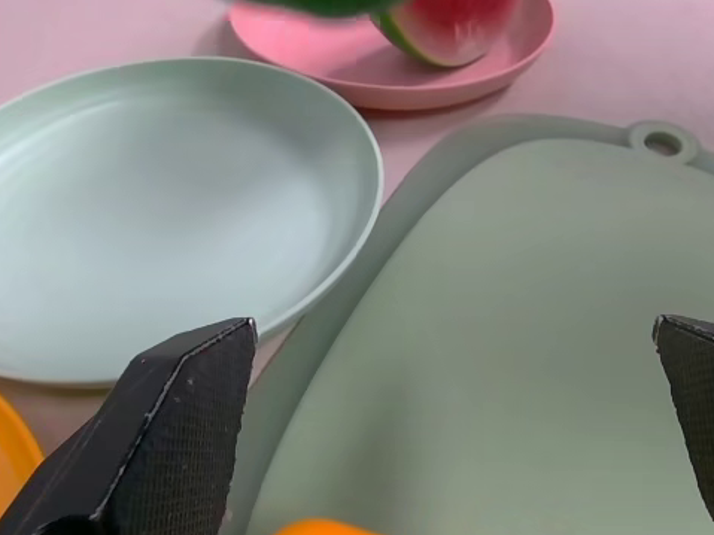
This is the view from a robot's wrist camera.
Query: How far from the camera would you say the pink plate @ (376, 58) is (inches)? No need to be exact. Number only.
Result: 13
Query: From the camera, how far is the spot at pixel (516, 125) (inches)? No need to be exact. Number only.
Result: 11
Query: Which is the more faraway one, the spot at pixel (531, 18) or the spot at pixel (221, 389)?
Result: spot at pixel (531, 18)
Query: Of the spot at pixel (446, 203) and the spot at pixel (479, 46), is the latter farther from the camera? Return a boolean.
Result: true
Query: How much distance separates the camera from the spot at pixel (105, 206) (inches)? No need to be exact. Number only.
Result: 10
